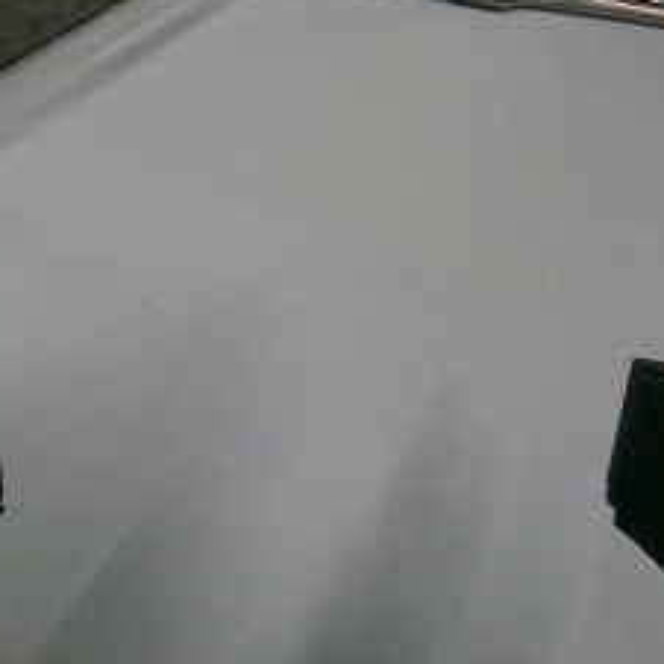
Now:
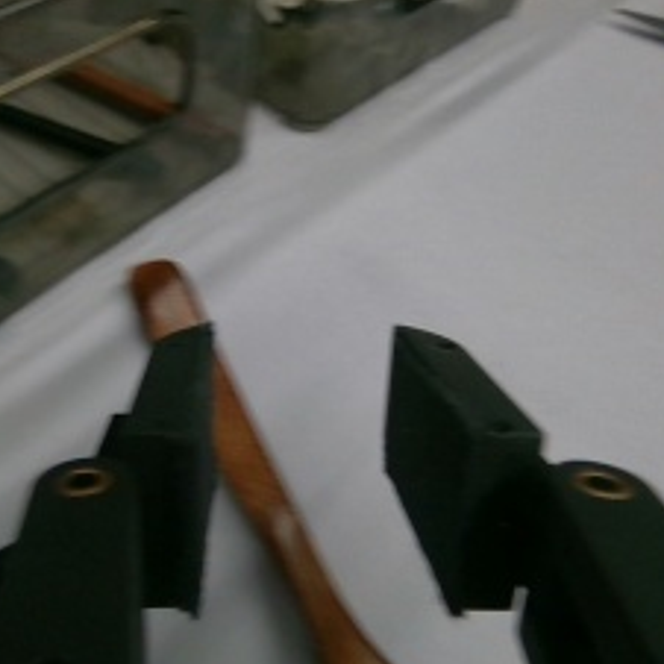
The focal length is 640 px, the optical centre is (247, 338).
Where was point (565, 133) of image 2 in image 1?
[243, 69]
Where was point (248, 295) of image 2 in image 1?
out of view
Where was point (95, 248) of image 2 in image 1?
out of view
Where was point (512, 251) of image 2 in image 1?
[172, 189]
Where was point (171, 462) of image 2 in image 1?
on the gripper
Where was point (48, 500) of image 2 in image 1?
on the gripper
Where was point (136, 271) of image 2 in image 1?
out of view
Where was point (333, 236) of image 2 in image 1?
out of view
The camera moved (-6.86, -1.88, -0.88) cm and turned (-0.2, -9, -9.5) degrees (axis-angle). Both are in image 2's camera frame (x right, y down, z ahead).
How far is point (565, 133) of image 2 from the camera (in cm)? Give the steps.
In image 1: (243, 69)
Lens distortion: small
Corrected for the turn = (243, 69) rotated by (0.2, 9, 9.5) degrees = (390, 73)
Disparity in x = 390 − 565 = -175 px
Pixels from centre = 390 − 247 = 143 px
Depth = (focal length × move right − pixels from centre × move ahead) / disparity = (640 × (-6.86) − 143 × (-0.88)) / (-175) = (-4390.4 − (-125.84)) / (-175) = -4264.56 / (-175) = 24.4 cm
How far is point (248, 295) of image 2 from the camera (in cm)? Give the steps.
In image 1: out of view, so can't triangulate
Depth ≈ 18.4 cm
